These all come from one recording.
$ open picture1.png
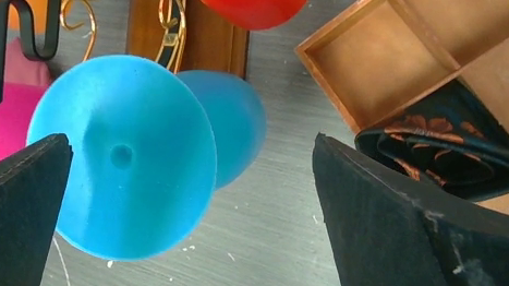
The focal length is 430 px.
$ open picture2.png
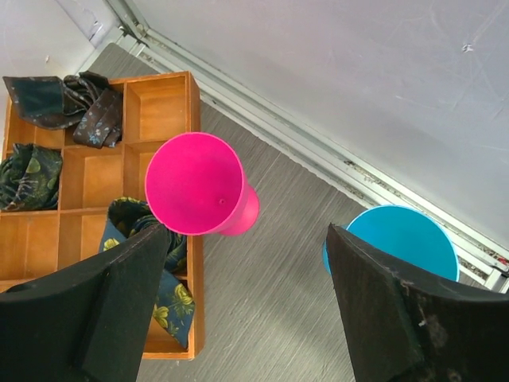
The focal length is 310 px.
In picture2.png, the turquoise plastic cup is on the right.
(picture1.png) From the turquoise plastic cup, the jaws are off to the right as seen in the photo.
